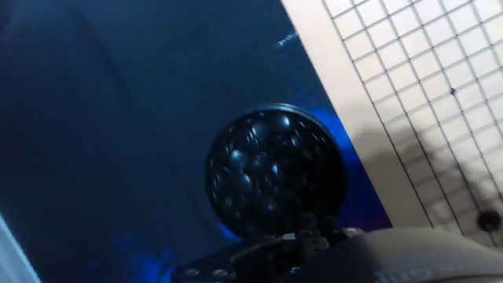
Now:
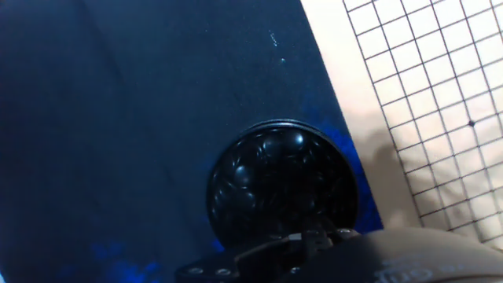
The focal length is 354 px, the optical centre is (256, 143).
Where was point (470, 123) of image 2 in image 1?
[451, 91]
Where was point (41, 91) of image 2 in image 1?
[50, 102]
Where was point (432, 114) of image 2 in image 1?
[413, 85]
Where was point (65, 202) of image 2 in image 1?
[82, 201]
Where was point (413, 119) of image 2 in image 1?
[396, 92]
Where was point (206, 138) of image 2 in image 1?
[203, 130]
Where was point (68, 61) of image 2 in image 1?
[71, 72]
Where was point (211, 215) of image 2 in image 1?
[212, 199]
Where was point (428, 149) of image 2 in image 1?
[413, 120]
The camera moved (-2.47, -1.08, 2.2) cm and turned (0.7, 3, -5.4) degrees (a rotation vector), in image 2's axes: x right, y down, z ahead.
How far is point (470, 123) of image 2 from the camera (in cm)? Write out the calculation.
In image 1: (451, 91)
Lens distortion: small
With the camera's turn undone = (451, 91) rotated by (-0.7, -3, 5.4) degrees = (431, 114)
Parallax in x = 431 - 470 = -39 px
Pixels from centre = 431 - 256 = 175 px
Depth = (focal length * move right - pixels from centre * move ahead) / parallax = (354 * (-2.47) - 175 * 2.2) / (-39) = (-874.38 - 385) / (-39) = -1259.38 / (-39) = 32.3 cm
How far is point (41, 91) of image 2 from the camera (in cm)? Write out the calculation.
In image 1: (50, 102)
Lens distortion: small
With the camera's turn undone = (50, 102) rotated by (-0.7, -3, 5.4) degrees = (30, 84)
Parallax in x = 30 - 41 = -11 px
Pixels from centre = 30 - 256 = -226 px
Depth = (focal length * move right - pixels from centre * move ahead) / parallax = (354 * (-2.47) - (-226) * 2.2) / (-11) = (-874.38 - (-497.2)) / (-11) = -377.18 / (-11) = 34.3 cm
